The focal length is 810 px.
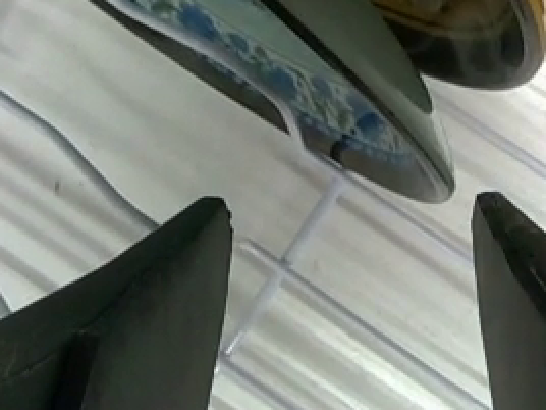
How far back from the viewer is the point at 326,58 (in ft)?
0.310

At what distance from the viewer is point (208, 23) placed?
0.194 metres

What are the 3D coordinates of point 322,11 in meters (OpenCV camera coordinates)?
(0.006, -0.022, 0.091)

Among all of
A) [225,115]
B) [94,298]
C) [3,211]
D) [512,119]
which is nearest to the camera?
[94,298]

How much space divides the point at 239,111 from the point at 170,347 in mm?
131

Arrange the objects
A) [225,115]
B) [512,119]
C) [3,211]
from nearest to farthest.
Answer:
[512,119] < [225,115] < [3,211]

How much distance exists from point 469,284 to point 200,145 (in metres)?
0.086

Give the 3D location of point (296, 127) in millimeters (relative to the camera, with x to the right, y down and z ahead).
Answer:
(6, -20, 211)

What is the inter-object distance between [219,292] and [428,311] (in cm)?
10.9

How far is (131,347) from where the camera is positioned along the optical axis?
94 millimetres

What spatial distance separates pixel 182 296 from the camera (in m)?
0.114

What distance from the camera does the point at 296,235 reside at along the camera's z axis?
235 mm

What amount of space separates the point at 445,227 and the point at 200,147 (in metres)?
0.074

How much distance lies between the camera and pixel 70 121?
0.246m

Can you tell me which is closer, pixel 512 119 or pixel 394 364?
pixel 512 119

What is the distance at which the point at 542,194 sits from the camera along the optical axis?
8.47 inches

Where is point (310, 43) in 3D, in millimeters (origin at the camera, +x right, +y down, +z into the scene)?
(4, -19, 93)

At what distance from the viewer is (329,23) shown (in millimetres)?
91

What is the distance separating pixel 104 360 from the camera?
0.086 meters

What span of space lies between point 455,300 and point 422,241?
1.9cm

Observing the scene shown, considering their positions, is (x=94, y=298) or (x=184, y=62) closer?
(x=94, y=298)

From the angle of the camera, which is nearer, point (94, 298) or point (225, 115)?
point (94, 298)
